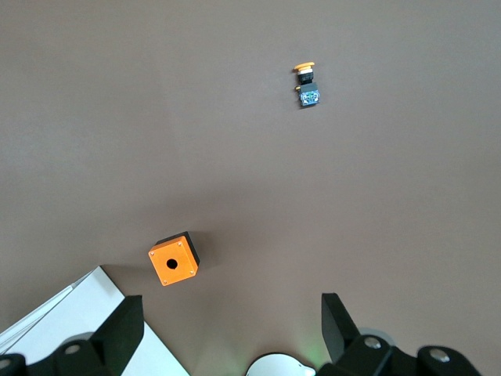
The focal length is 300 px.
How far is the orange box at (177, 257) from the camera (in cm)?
56.7
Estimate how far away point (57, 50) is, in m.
0.580
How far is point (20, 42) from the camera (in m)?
0.577
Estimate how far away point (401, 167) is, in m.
0.628
